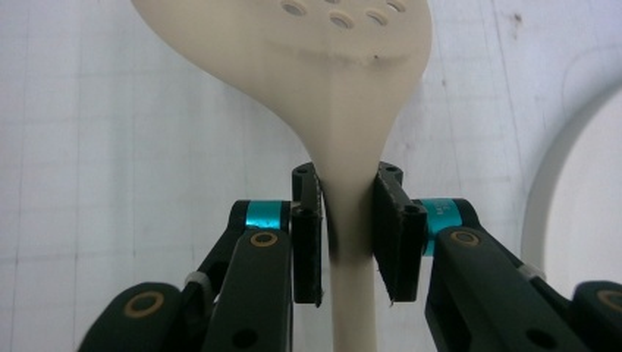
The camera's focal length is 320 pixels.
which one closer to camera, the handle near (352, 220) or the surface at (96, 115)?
the handle near (352, 220)
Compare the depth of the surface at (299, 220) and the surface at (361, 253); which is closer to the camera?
the surface at (299, 220)
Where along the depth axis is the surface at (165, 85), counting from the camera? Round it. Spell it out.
fourteen centimetres
